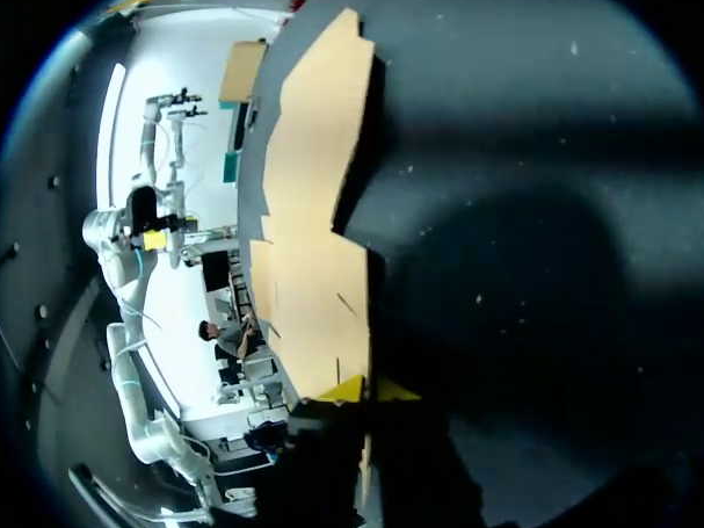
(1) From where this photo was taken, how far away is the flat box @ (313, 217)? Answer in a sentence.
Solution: The picture puts the flat box @ (313, 217) at a depth of 17.5 centimeters.
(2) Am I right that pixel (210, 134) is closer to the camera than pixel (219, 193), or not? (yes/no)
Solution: Yes.
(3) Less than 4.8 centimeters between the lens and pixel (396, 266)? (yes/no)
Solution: No.
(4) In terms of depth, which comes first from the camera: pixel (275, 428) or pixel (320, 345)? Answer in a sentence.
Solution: In the depth comparison of pixel (275, 428) and pixel (320, 345), the closer one is pixel (320, 345).
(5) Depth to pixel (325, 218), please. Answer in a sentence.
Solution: Seen from the camera, pixel (325, 218) lies at a depth of 15.8 centimeters.
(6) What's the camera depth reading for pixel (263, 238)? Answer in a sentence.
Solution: The camera is separated from pixel (263, 238) by 35.0 centimeters.
